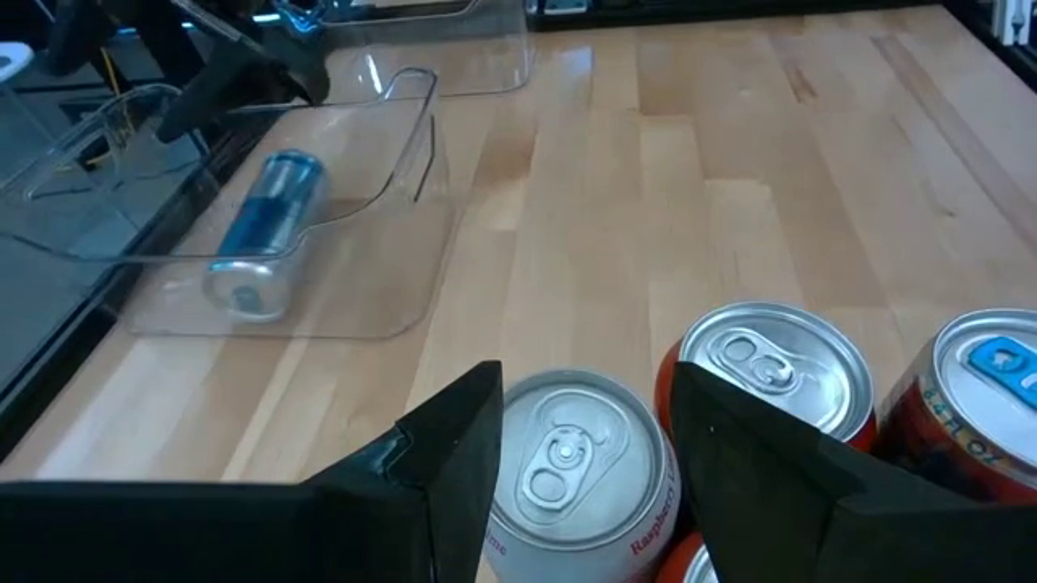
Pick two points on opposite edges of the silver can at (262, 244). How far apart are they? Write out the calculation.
True size: about 13.2 cm
Edges: (236, 320), (296, 150)
Size in pixels = sqrt((296 - 236)^2 + (320 - 150)^2) = 180 px
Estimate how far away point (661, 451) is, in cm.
14.6
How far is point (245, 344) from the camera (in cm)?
35.6
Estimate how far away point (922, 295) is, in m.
0.32
